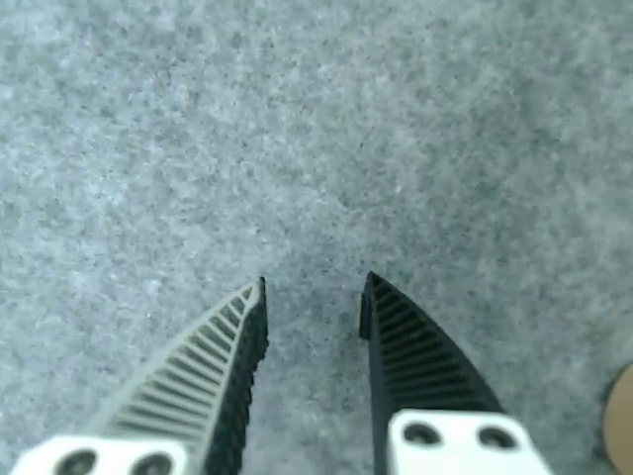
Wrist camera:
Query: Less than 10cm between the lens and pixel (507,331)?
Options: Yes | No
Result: No
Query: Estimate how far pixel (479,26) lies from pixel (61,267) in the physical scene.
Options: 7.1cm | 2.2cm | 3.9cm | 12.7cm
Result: 12.7cm
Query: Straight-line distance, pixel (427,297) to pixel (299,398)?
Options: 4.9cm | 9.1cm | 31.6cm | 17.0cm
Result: 4.9cm
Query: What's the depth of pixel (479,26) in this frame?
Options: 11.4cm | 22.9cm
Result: 11.4cm
